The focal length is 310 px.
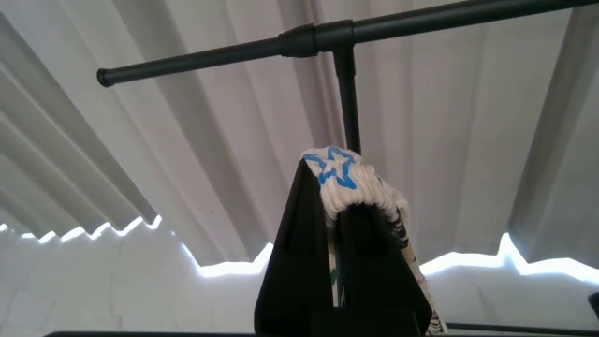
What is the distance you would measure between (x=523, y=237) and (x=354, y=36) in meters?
1.16

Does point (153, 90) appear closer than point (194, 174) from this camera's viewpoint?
Yes

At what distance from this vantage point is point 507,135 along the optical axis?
0.83m

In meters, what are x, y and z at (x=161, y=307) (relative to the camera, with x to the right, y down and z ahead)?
(-0.618, 0.625, 1.393)

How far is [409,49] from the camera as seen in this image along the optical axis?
72.3 cm

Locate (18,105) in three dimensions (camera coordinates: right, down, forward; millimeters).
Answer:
(-1091, -259, 1191)

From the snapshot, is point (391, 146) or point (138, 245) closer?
point (391, 146)

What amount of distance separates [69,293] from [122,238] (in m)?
0.34

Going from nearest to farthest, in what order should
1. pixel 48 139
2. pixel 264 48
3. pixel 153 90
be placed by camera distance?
1. pixel 264 48
2. pixel 153 90
3. pixel 48 139

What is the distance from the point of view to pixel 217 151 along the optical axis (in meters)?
1.08

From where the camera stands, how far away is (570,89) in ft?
2.39

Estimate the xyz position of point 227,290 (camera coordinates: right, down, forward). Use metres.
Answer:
(-0.309, 0.539, 1.374)

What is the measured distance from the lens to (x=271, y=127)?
960mm

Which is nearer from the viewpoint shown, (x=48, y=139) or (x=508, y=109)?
(x=508, y=109)

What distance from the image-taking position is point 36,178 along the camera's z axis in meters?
1.50

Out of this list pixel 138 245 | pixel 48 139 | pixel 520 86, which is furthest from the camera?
pixel 138 245

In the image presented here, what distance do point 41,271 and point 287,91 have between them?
5.886 ft

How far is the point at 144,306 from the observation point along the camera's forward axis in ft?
4.64

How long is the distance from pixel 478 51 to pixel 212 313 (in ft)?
4.39

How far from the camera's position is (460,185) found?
97.9 centimetres

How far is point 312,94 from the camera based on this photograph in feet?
2.88

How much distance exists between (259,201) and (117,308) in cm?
89.7

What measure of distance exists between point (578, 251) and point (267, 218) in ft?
3.75
